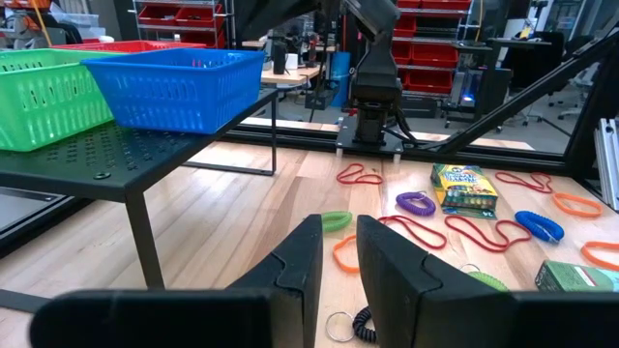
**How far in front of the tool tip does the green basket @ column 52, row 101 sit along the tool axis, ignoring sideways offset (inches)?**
5.7

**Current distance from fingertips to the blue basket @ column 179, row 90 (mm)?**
194

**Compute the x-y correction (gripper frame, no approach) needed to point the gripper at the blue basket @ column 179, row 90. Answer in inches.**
left by 4.5 / up by 1.4

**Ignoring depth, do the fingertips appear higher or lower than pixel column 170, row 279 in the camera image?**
higher

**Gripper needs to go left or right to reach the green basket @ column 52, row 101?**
left

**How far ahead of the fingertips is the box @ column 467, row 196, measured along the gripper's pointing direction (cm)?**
29.9

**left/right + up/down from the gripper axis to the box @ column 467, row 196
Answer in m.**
right by 0.203 / down by 0.117

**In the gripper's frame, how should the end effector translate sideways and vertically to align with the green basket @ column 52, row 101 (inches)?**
left by 8.3 / up by 1.1

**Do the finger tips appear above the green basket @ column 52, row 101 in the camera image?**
no

